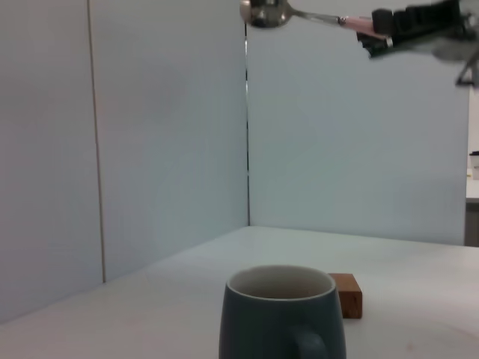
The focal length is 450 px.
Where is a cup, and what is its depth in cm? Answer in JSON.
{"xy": [282, 315], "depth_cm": 29.3}
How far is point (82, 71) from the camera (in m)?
0.57
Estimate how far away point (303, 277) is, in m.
0.36
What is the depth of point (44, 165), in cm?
53.4
